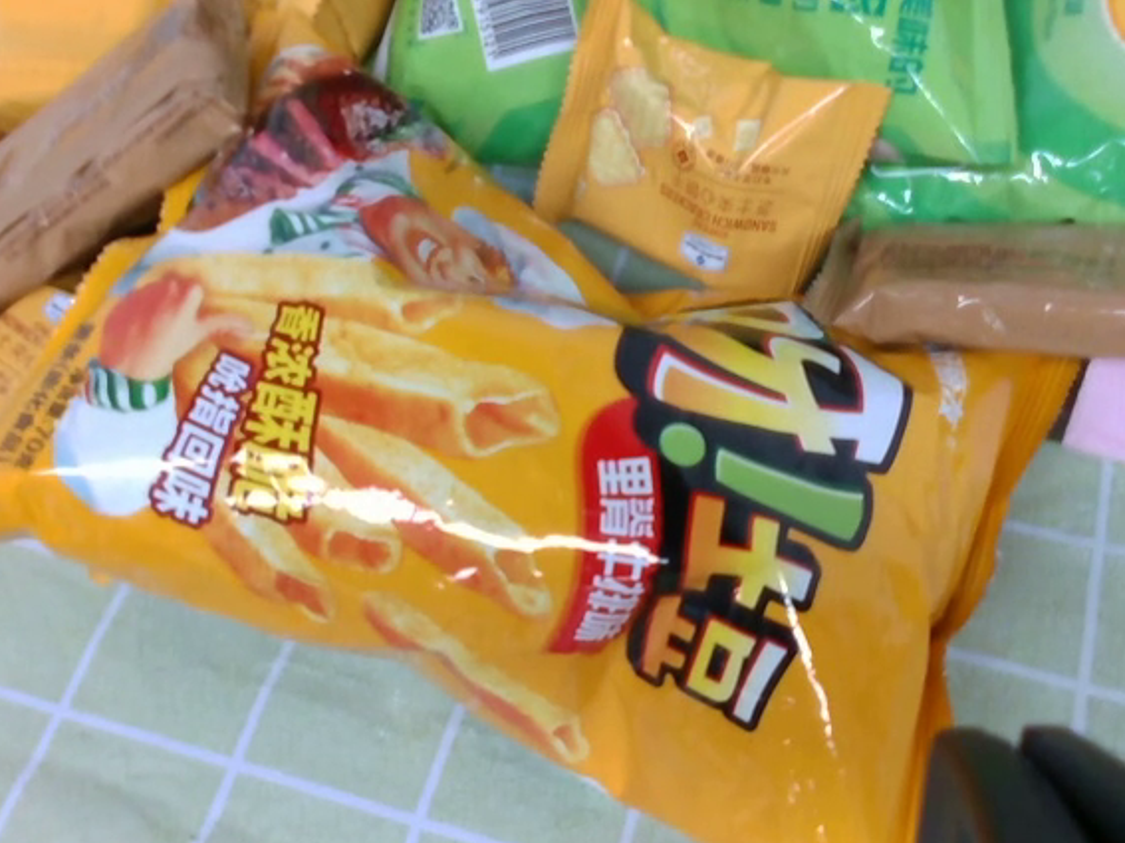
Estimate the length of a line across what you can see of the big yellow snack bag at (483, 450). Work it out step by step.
True size ≈ 21.0 cm
Opposite edges: (83, 285), (941, 640)
Apparent size = √((941 - 83)² + (640 - 285)²) = 929 px
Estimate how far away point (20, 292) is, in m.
0.327
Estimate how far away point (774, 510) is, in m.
0.243
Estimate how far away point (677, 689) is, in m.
0.244
